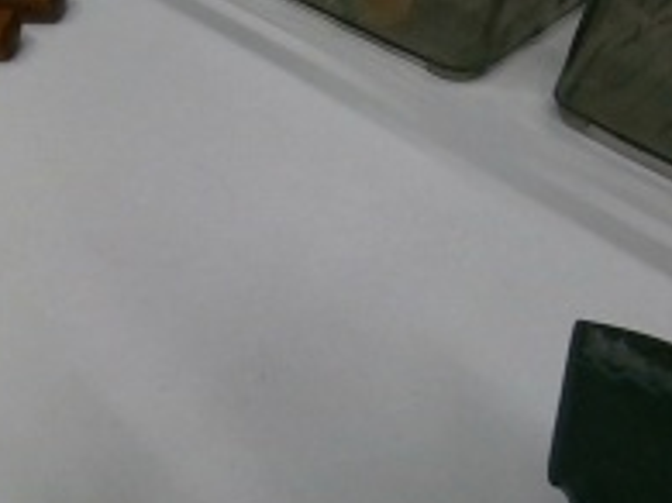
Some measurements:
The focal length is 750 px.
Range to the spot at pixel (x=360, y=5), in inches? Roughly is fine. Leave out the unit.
9

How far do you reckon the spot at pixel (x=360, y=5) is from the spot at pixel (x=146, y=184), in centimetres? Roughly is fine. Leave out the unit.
9

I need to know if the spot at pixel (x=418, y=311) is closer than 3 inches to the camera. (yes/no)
no

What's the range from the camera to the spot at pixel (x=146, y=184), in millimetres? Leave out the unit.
189

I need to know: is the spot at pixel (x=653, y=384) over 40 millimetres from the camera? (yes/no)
yes

